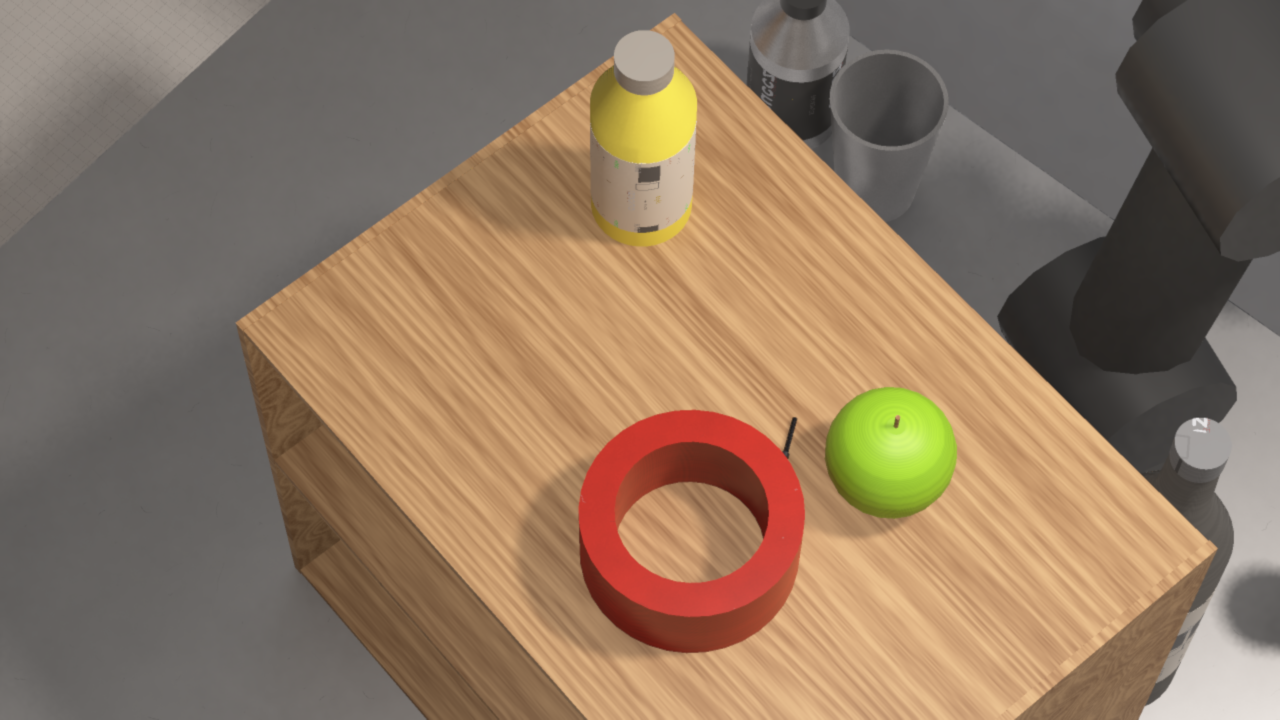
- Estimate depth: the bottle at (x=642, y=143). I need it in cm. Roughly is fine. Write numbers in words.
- one hundred forty-eight centimetres
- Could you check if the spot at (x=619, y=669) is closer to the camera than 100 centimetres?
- nope
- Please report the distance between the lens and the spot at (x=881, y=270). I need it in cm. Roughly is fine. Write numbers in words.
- one hundred fifty-six centimetres
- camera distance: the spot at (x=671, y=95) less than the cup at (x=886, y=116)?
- yep
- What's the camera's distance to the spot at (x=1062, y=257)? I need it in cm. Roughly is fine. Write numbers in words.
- one hundred seventy-two centimetres
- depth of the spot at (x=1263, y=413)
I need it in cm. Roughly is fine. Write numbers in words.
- one hundred eighty-nine centimetres
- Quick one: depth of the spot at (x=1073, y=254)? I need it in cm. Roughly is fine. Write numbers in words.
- one hundred seventy-two centimetres
